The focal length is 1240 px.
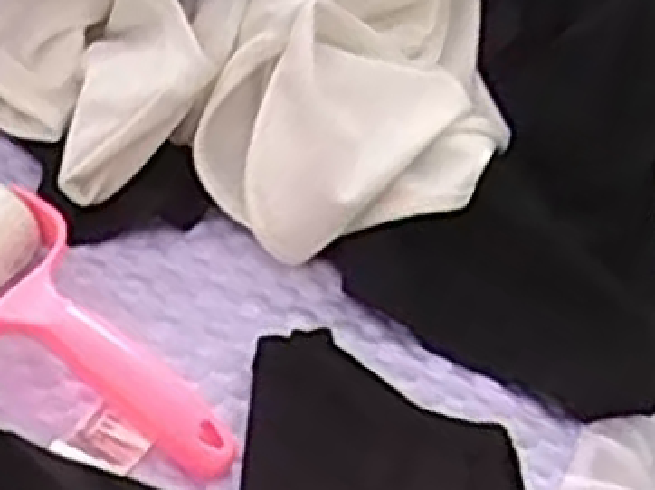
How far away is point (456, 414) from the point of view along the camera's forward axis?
0.605m

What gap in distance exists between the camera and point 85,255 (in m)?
0.666

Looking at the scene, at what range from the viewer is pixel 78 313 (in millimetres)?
578

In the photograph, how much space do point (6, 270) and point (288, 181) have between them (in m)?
0.150

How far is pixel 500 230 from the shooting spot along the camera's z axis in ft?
2.121

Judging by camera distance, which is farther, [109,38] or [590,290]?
[109,38]

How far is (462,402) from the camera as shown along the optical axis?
615 mm

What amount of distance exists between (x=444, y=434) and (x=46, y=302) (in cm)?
19.7

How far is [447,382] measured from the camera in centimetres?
62.8

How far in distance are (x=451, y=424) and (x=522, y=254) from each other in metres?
0.106

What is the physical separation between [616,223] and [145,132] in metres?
0.262

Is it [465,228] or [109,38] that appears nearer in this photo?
[465,228]

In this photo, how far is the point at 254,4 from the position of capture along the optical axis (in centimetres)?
69.6

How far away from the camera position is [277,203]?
640mm

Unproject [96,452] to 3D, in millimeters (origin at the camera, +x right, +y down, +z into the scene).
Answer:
(-105, 95, 563)

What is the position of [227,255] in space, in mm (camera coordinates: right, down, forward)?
(-55, 6, 670)

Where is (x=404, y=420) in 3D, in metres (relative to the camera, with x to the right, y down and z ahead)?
(0.036, 0.083, 0.593)

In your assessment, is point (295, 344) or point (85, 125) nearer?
point (295, 344)

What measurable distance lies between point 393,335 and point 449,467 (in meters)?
0.088

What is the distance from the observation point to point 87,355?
1.864ft

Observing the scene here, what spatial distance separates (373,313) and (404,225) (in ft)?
0.163
